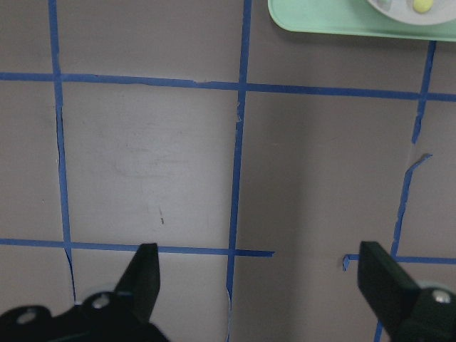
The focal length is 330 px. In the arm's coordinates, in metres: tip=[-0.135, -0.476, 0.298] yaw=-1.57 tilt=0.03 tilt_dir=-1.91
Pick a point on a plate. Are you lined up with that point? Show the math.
Plate: at (440, 11)
Spot straight below the gripper: (240, 151)
Offset right in the image ≈ 0.247 m
Offset up in the image ≈ 0.171 m
Image right, in the arm's axes = (cos(yaw), sin(yaw)) = (cos(-1.57), sin(-1.57)) = (0.001, -1.000)
Image up, in the arm's axes = (-sin(yaw), cos(yaw)) = (1.000, 0.001)
Move = offset right * image right + offset up * image up = 0.247 * (0.001, -1.000) + 0.171 * (1.000, 0.001) = (0.171, -0.247) m
Target = tip + move = (-0.135, -0.476) + (0.171, -0.247) = (0.036, -0.723) m
Distance to move = sqrt(0.171^2 + (-0.247)^2) = 0.300 m
Lined up (within 0.02 m)? 0.300 >= 0.02, so no
